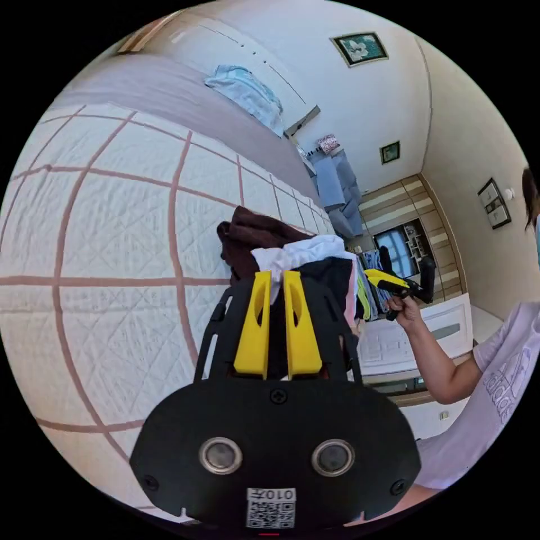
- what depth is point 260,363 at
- ~0.063 metres
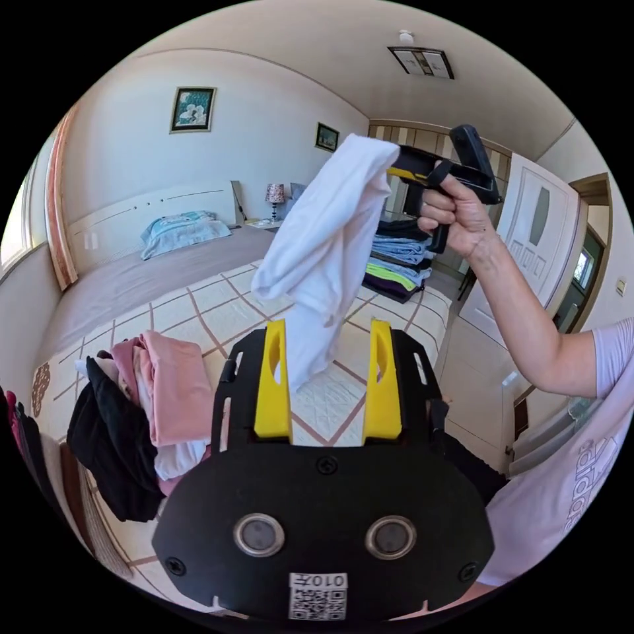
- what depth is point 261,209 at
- ~1.965 metres
